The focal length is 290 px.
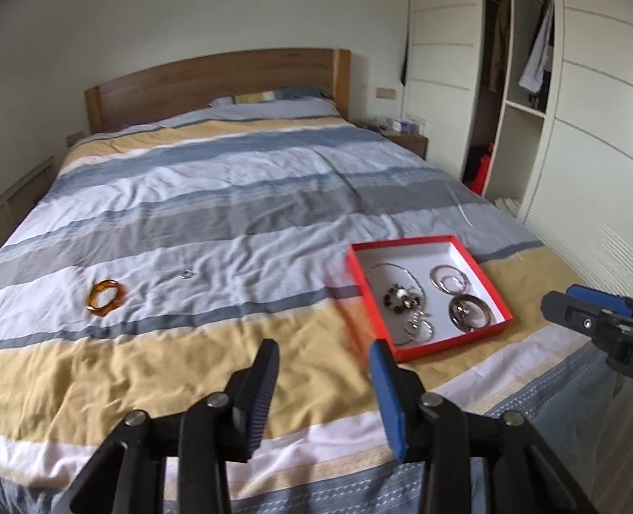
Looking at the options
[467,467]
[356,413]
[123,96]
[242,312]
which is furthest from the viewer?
[123,96]

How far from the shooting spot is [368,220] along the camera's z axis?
0.570m

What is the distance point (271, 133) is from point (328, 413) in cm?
124.4

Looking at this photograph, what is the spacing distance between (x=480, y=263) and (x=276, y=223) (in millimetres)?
407

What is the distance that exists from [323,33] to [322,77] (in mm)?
348

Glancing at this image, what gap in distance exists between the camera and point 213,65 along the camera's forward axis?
1436mm

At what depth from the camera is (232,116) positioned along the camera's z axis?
1415 millimetres

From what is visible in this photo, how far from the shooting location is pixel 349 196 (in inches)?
25.86

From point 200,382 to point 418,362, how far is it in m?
0.271

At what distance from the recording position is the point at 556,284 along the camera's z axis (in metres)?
0.419

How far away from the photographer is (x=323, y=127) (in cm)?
133.6

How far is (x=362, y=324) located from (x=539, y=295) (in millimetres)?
348

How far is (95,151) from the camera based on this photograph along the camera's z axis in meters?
1.104

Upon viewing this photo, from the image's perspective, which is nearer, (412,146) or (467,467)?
(467,467)

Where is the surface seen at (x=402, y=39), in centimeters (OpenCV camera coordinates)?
(64.0, -169.1, 163.4)

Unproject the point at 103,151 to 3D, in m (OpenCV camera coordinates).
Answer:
(-1.132, -0.574, 1.118)

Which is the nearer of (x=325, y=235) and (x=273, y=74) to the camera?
(x=325, y=235)

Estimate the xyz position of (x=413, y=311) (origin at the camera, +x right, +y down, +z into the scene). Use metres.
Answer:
(0.144, 0.080, 0.398)

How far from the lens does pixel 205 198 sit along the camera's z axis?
680mm

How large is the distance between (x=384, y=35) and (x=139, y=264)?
2.176 meters

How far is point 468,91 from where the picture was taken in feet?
4.204

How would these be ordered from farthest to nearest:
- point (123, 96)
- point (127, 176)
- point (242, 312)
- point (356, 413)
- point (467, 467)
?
point (123, 96) > point (127, 176) > point (242, 312) > point (356, 413) > point (467, 467)

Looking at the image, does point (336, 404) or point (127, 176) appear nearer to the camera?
point (336, 404)
